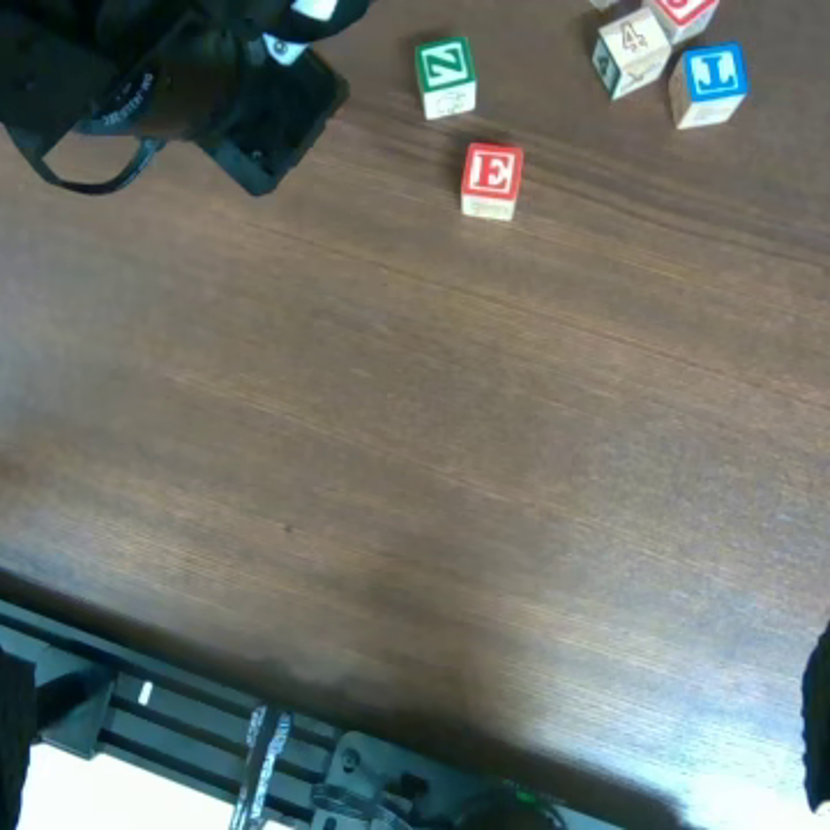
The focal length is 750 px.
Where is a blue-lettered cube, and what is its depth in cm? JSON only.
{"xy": [706, 84], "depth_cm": 40.5}
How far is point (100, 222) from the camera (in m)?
0.47
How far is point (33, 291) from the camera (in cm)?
46.6
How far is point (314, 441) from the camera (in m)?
0.44
